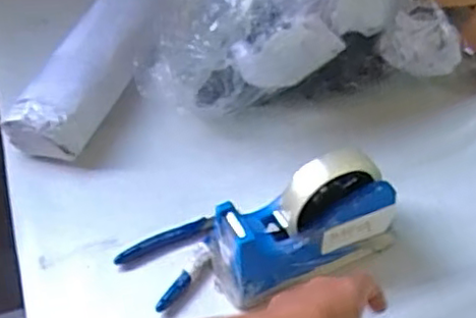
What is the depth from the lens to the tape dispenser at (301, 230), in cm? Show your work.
Opposite edges: (213, 270), (393, 186)
True size across the view ~ 16.7 cm
Apparent size = sqrt((393 - 213)**2 + (270 - 186)**2) = 199 px
Focal length ~ 660 px
Distance from the camera = focal length * true size / apparent size = 660 * 16.7 / 199 = 55.4 cm
